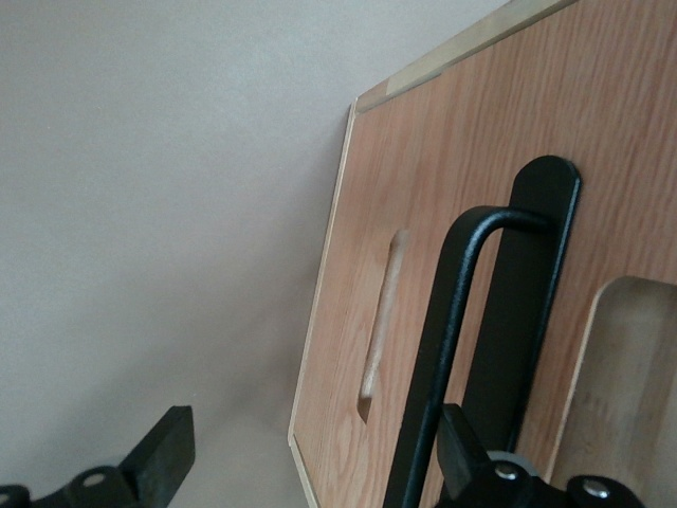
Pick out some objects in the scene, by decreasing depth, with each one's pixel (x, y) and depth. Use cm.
- wooden board: [513, 16]; 17.7 cm
- black metal door handle: [536, 220]; 14.1 cm
- wooden board: [590, 84]; 13.6 cm
- wooden board: [621, 425]; 11.6 cm

